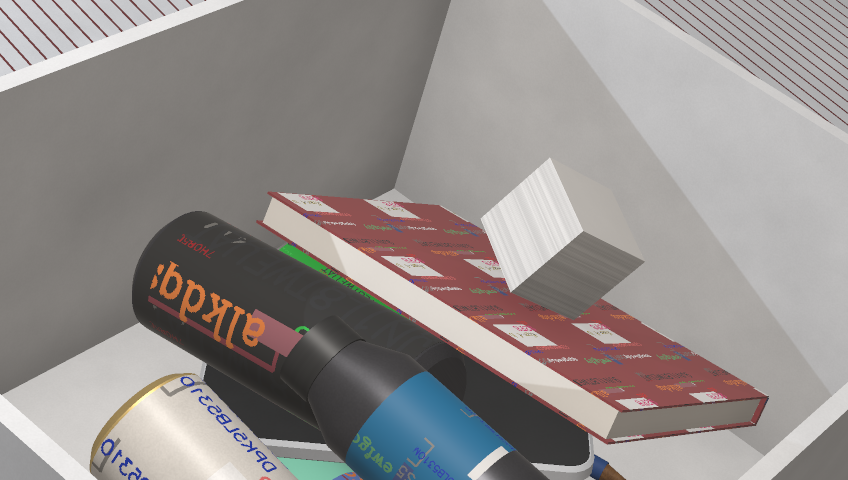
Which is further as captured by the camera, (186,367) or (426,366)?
(186,367)

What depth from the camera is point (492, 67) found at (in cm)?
88.6

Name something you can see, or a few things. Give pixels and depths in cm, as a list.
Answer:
- book (510, 330): 67.4 cm
- cube (561, 240): 68.9 cm

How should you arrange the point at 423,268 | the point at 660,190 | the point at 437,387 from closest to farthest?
the point at 437,387, the point at 423,268, the point at 660,190

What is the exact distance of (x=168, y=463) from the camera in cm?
64.4

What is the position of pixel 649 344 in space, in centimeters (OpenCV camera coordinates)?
(9.1, 4.2, 73.6)

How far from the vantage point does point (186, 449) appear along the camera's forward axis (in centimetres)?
64.6

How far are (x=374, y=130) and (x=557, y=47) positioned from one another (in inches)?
4.13

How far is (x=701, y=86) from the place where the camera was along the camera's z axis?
32.05 inches

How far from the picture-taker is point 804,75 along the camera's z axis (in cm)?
116.9

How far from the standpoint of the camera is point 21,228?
0.716 metres

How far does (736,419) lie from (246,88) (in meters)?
0.251

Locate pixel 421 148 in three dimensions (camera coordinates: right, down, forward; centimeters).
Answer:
(-0.1, -4.7, 93.6)

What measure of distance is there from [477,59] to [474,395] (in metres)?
0.217

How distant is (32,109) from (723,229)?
32.6 centimetres

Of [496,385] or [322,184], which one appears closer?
[496,385]

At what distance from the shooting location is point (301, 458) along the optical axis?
70.1cm

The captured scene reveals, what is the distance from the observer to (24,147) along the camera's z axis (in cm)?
68.7
